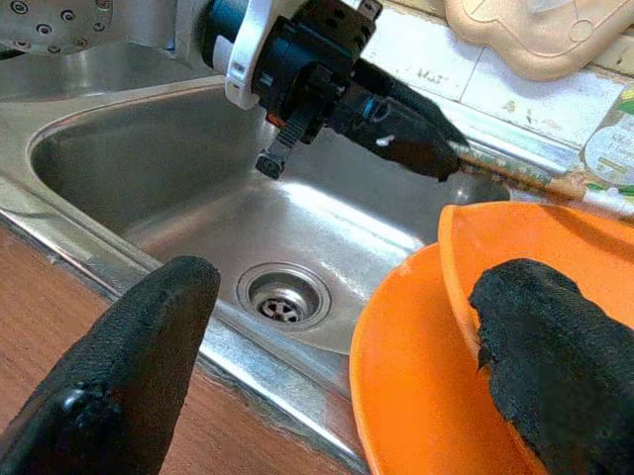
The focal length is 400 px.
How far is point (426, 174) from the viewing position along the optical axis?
0.196m

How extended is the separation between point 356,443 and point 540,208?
13.9 centimetres

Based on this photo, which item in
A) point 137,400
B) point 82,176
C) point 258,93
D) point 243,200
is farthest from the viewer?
point 243,200

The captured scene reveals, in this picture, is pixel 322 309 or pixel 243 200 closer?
pixel 322 309

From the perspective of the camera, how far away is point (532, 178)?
186 millimetres

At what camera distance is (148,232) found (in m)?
0.434

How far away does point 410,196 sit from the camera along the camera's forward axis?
504 millimetres

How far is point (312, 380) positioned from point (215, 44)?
0.513ft

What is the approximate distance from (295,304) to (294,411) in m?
0.285

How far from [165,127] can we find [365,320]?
1.112 ft

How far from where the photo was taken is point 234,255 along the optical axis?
0.470 meters

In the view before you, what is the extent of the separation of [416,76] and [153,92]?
1.121ft

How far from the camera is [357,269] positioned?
490mm

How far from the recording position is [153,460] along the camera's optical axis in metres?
0.069

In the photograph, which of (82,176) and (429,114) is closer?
(429,114)

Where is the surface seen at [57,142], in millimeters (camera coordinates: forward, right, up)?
(309, -201, 72)

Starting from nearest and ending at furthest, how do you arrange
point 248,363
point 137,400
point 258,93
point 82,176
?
point 137,400
point 248,363
point 258,93
point 82,176

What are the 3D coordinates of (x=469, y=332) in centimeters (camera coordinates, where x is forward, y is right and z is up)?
(11.4, 4.4, -2.8)

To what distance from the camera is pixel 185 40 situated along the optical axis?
0.183 metres

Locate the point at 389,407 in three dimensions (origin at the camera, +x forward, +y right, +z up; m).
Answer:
(0.142, 0.026, -0.062)

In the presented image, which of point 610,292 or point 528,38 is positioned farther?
point 528,38

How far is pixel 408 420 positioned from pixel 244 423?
6.0cm

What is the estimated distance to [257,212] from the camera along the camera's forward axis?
1.750 feet
